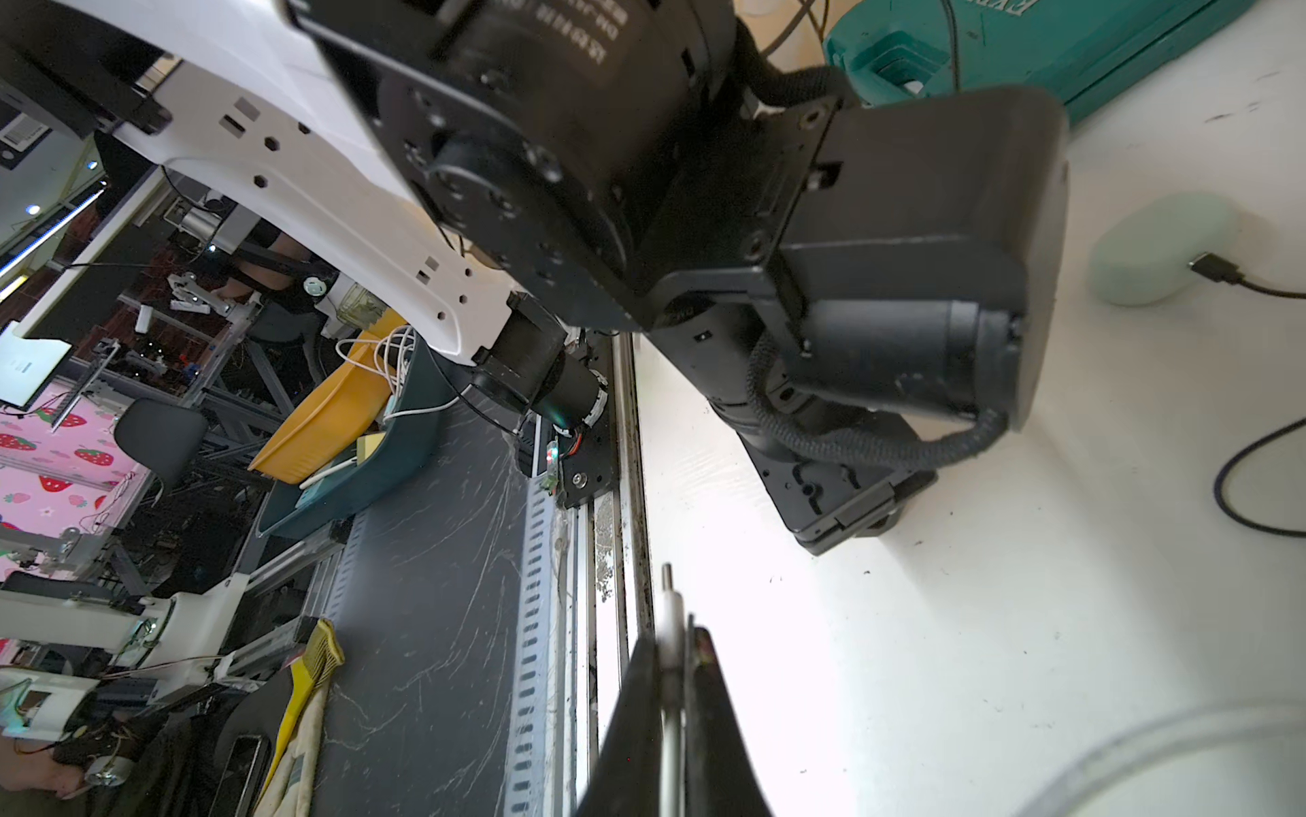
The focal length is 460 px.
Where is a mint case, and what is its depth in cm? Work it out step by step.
Position in the image: (1158, 246)
Edge pixels: (1141, 208), (1185, 290)
Apparent size = √((1185 − 1141)² + (290 − 208)²) = 93 px
Real size ≈ 5.4 cm
Distance from the camera = focal length × real size / apparent size = 460 × 5.4 / 93 = 26.7 cm
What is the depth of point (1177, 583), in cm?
19.3
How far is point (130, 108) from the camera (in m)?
0.207
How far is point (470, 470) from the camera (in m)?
0.549
